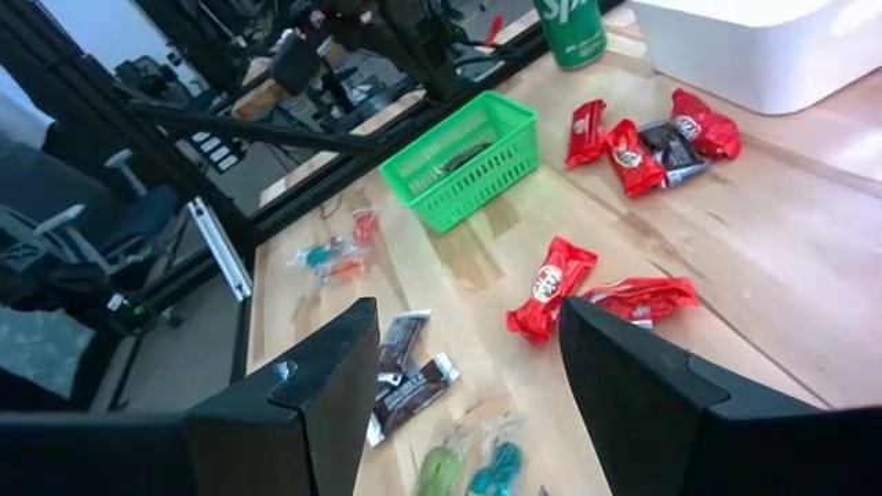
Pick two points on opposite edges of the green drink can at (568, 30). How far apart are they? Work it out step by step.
Real size ≈ 6.4 cm
Endpoints: (546, 36), (601, 23)
Size in the image = sqrt((601 - 546)^2 + (36 - 23)^2) = 57 px
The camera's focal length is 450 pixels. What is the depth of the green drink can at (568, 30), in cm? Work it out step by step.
Distance = focal length * real size / size in the image = 450 * 6.4 / 57 = 50.5 cm
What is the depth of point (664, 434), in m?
0.068
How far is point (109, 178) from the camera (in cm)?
266.5
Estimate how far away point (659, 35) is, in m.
0.417
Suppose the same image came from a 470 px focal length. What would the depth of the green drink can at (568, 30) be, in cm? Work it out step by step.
Distance = focal length * real size / size in the image = 470 * 6.4 / 57 = 52.8 cm
